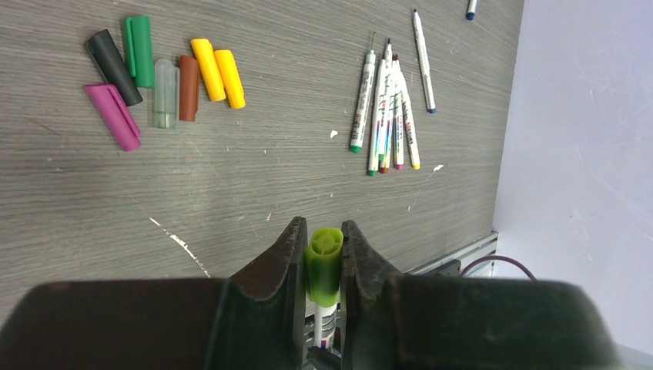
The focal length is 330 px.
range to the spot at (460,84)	0.510 m
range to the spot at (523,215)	0.695 m
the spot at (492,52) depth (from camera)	0.578 m
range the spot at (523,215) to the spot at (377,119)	0.504 m
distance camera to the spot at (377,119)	0.367 m
